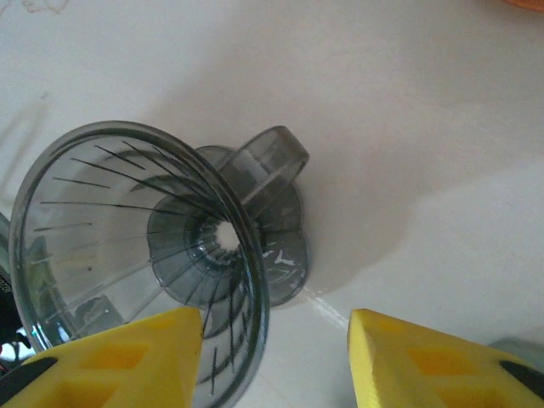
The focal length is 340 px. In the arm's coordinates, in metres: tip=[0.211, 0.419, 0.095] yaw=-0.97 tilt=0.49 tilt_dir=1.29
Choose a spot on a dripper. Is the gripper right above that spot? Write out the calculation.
Dripper: pixel (144, 229)
Going straight down, the gripper lands at: (275, 323)
Error right in the picture ≈ -0.078 m
Error up in the picture ≈ 0.016 m
Picture right, in the arm's axes = (cos(yaw), sin(yaw)) = (cos(-0.97), sin(-0.97)) = (0.565, -0.825)
Picture up, in the arm's axes = (-sin(yaw), cos(yaw)) = (0.825, 0.565)
Move = error right × picture right + error up × picture up = -0.078 × (0.565, -0.825) + 0.016 × (0.825, 0.565) = (-0.031, 0.073) m
Target = tip + move = (0.211, 0.419) + (-0.031, 0.073) = (0.180, 0.492) m
Distance to move = √((-0.031)² + 0.073²) = 0.079 m
Lined up (within 0.02 m)? 0.079 ≥ 0.02, so no
